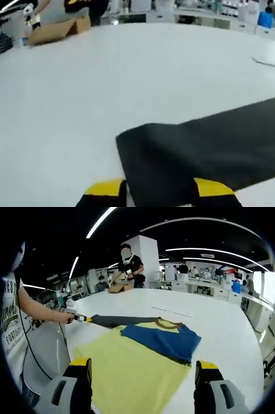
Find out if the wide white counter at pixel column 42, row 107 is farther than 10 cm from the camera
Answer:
yes
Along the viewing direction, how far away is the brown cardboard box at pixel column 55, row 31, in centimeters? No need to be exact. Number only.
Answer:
77
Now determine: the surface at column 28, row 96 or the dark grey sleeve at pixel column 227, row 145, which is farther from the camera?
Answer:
surface at column 28, row 96
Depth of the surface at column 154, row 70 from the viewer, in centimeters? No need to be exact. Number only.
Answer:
32
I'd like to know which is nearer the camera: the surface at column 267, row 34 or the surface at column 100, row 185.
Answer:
surface at column 100, row 185
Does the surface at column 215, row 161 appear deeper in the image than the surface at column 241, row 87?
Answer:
no
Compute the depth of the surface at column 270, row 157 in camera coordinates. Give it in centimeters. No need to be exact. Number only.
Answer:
12
